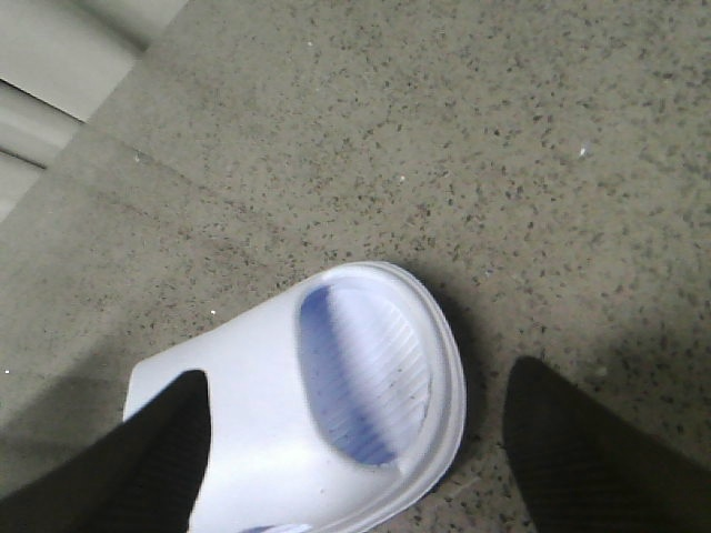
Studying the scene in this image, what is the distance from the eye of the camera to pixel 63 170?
1.768 feet

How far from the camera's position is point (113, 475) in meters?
0.07

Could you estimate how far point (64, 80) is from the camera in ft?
1.70

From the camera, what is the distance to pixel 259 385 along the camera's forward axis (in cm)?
19.0

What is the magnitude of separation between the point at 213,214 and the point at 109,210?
5.88 inches

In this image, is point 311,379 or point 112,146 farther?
point 112,146

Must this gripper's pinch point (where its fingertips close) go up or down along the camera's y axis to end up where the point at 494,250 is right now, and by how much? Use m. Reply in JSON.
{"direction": "up", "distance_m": 0.033}

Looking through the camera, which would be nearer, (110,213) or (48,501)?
(48,501)

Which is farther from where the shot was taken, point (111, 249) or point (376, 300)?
point (111, 249)

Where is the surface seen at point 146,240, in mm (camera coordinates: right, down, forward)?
(-149, -10, 381)

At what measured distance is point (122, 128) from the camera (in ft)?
1.58

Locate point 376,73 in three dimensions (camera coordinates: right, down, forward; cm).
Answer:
(0.9, -9.5, 28.5)

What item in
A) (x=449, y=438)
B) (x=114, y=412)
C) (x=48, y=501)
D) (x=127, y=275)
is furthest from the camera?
(x=127, y=275)

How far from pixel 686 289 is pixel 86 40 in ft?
1.73

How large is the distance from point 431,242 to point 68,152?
470mm

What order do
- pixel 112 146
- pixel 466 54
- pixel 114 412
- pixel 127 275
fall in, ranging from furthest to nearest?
pixel 112 146 → pixel 127 275 → pixel 114 412 → pixel 466 54

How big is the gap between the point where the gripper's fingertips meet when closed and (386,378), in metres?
0.08

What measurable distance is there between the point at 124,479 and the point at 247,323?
136 millimetres

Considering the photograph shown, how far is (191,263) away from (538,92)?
220 millimetres

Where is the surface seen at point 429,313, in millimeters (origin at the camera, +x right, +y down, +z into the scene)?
(23, 19, 178)

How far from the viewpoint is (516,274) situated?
19.4 cm

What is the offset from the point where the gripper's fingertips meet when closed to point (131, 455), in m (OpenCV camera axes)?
(-0.034, -0.002, -0.036)

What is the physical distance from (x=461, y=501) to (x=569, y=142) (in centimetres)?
13.0

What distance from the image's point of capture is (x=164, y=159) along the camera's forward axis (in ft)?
1.34

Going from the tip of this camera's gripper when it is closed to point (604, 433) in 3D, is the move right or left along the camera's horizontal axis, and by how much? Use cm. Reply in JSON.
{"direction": "right", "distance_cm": 3.6}

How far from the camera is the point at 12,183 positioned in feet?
1.91

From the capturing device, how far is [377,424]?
0.19 metres
